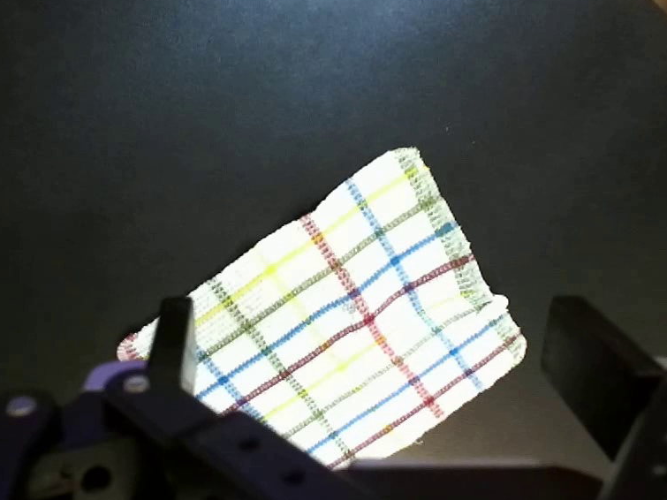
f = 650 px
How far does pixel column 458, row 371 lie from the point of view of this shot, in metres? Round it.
Pixel column 458, row 371 sits 0.60 metres from the camera.
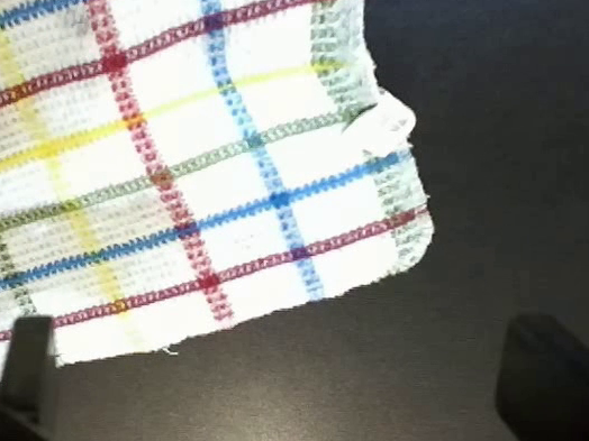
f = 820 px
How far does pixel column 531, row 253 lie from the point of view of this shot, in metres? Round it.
Pixel column 531, row 253 sits 0.40 metres from the camera.
